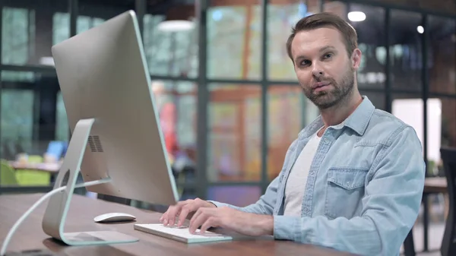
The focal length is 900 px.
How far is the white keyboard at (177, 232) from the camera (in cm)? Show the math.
Opposite edges: (134, 224), (225, 240)
True size ≈ 21.9 cm
Size in the image = √((225 - 134)² + (240 - 224)²) = 92 px
Depth = focal length · true size / size in the image = 900 · 21.9 / 92 = 214.2 cm
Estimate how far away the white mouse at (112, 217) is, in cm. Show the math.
Opposite edges: (93, 218), (135, 216)
True size ≈ 11.2 cm
Size in the image = √((135 - 93)² + (218 - 216)²) = 42 px
Depth = focal length · true size / size in the image = 900 · 11.2 / 42 = 240.0 cm
